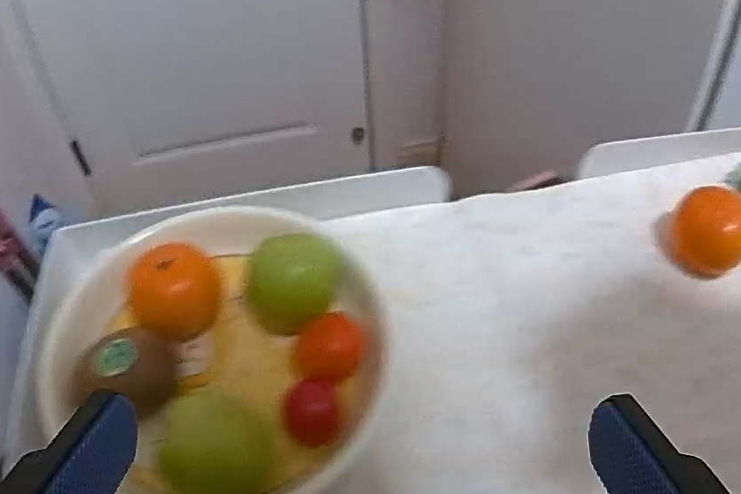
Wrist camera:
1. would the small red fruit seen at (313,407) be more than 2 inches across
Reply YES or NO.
NO
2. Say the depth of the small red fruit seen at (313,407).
24.6 centimetres
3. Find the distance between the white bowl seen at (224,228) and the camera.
33.6 centimetres
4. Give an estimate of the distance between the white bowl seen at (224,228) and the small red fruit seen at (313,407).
14.0 centimetres
